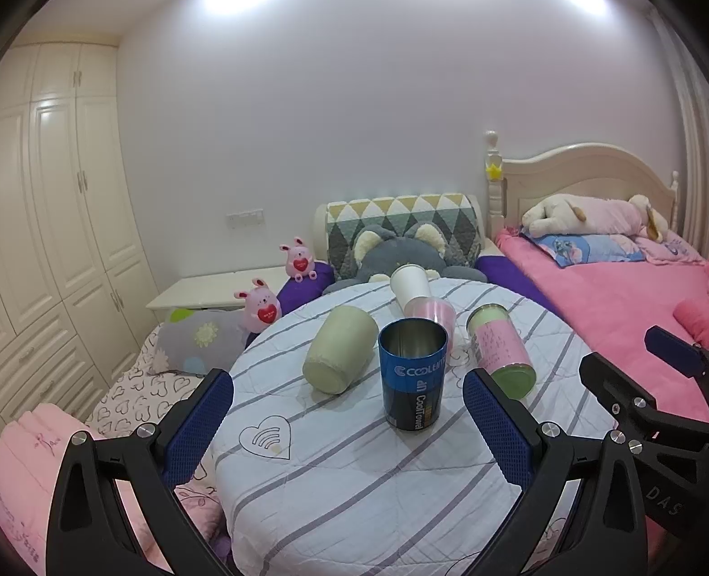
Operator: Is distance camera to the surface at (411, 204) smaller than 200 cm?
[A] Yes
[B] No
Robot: [A]
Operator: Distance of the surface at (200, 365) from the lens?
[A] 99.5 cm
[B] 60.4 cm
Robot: [A]
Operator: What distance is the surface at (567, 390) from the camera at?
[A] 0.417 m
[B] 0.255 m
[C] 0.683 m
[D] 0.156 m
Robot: [B]
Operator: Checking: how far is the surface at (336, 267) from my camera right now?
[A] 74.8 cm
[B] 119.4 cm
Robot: [B]
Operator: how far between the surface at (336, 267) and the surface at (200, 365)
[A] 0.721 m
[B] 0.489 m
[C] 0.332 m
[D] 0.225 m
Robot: [A]
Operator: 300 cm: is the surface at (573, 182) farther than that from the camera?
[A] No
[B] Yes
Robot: [A]
